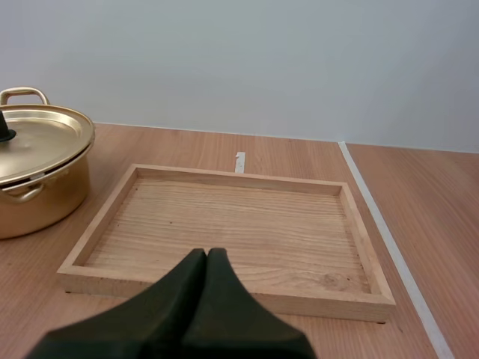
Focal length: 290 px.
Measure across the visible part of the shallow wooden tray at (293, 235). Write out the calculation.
Actual size ≈ 25.9 cm
Edges: (88, 227), (375, 253)
Size in the image = √((375 - 88)² + (253 - 227)²) = 288 px
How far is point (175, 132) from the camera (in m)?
0.475
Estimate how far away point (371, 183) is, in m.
0.388
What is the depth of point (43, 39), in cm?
40.9
